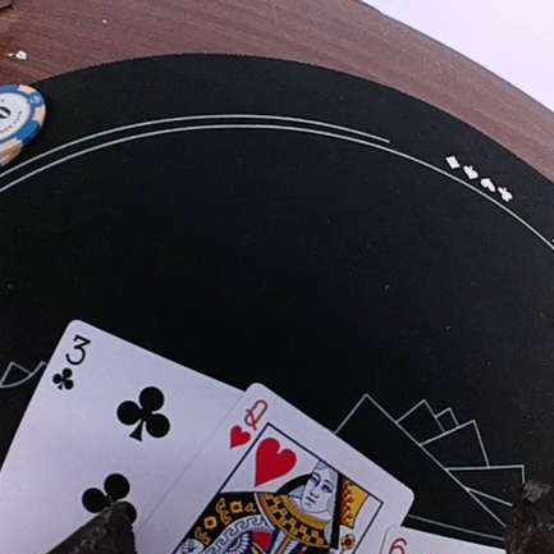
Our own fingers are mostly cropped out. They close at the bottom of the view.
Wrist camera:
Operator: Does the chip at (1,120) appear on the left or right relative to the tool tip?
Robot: Left
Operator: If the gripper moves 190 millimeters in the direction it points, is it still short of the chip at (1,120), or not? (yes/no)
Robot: No
